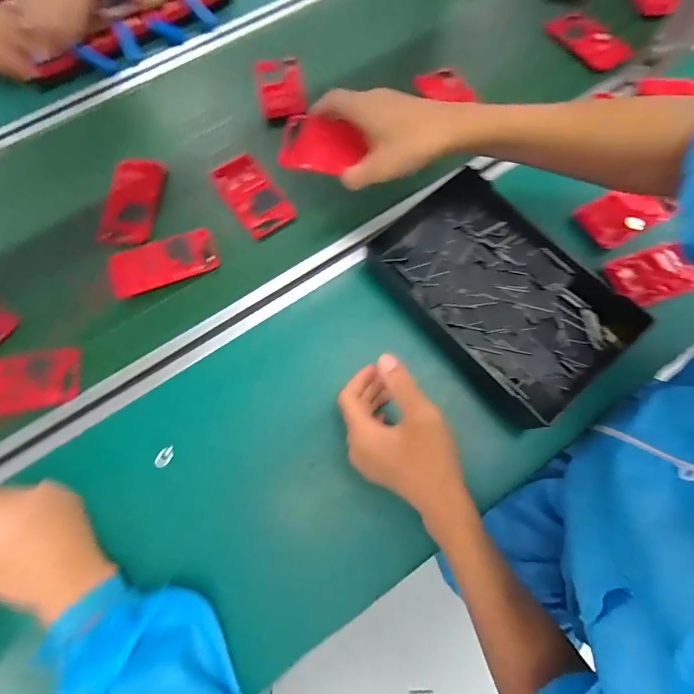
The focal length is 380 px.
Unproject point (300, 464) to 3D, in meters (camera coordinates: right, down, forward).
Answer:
(-0.053, 0.132, 0.426)

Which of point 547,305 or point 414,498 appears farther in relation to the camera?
point 547,305

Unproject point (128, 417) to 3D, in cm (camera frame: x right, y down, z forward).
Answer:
(-22.7, 7.3, 39.4)

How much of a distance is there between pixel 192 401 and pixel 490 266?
0.362 metres

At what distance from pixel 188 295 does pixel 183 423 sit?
0.501 ft

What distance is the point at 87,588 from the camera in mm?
323

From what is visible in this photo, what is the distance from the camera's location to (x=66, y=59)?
1.869 ft

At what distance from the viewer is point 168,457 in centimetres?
39.5

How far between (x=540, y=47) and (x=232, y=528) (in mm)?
778

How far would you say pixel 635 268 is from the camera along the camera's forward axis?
0.443m

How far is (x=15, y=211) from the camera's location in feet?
1.983

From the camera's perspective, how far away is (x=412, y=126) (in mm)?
356

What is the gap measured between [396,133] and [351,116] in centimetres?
5.6

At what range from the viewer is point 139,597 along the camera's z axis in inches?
13.02

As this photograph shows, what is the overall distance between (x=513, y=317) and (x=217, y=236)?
0.363m

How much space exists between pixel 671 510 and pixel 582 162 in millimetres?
308

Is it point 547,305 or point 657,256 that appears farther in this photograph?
point 657,256

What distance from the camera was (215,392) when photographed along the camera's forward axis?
16.78 inches

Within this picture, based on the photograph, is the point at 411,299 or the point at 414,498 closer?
the point at 414,498

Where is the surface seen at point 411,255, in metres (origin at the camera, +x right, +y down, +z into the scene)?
(0.073, -0.104, 0.430)

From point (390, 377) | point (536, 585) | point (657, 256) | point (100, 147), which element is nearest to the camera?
point (390, 377)

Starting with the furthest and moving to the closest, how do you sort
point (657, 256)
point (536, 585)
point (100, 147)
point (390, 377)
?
point (100, 147) > point (657, 256) > point (536, 585) > point (390, 377)

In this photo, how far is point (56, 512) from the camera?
1.133 feet
